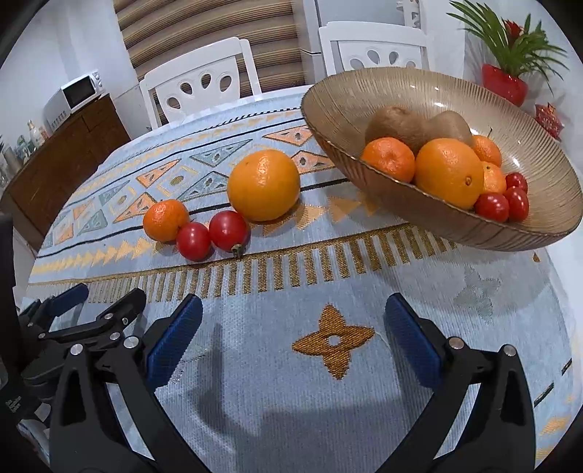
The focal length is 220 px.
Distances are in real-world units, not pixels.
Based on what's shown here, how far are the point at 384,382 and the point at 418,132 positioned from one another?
6.92 inches

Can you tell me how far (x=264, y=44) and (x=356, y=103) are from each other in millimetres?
1577

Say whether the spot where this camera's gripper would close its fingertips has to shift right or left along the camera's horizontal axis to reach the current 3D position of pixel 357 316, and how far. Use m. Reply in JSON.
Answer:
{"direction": "right", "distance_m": 0.037}

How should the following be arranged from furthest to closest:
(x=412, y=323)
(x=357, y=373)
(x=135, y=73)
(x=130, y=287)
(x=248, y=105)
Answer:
(x=135, y=73) > (x=248, y=105) > (x=130, y=287) > (x=357, y=373) > (x=412, y=323)

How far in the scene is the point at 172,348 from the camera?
0.074 m

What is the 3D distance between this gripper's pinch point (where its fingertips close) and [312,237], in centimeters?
4.8

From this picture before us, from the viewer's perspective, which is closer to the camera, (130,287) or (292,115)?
(130,287)

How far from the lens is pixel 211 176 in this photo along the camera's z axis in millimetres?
232

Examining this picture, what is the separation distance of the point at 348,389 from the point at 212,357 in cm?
8.2

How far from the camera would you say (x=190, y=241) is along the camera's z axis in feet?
0.497

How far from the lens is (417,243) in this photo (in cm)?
14.1

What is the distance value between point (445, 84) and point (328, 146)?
0.805ft

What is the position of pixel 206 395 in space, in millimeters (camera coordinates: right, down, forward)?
(-51, 96, 101)

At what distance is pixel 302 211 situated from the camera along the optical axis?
0.178 metres

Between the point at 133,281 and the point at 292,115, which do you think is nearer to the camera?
the point at 133,281

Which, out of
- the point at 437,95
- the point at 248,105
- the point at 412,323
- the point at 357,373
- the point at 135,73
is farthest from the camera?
the point at 135,73

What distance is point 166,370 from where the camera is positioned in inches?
2.57

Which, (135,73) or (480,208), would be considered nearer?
(480,208)

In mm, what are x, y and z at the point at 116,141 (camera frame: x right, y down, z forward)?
(-1352, -708, 1233)

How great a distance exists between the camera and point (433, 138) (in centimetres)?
15.1

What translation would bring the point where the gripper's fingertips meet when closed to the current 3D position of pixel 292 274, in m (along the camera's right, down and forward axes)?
(0.000, -0.009, 0.016)

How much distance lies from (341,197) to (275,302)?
10.0 centimetres

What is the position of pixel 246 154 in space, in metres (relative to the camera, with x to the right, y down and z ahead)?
(-0.052, -0.092, 0.246)

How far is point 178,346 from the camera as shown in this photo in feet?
0.263

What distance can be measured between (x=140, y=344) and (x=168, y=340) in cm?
1.3

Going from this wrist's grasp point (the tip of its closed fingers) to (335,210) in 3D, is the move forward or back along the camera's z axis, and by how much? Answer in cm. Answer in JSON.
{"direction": "forward", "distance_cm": 4.4}

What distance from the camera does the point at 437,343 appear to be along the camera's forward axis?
0.063 meters
